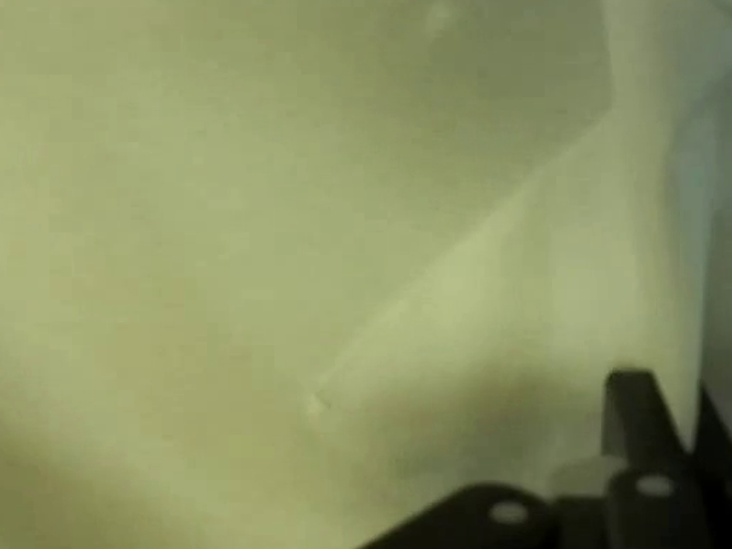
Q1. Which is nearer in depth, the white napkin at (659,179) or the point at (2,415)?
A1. It looks like the white napkin at (659,179) is nearer.

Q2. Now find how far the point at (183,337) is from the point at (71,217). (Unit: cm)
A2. Just about 2.6 cm.

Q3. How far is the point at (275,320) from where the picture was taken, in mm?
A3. About 171 mm.

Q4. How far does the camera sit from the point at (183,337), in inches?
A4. Looks like 6.8 in.

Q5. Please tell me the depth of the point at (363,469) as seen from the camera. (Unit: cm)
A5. The depth is 18.0 cm.

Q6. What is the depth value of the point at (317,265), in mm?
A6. It's about 167 mm away.

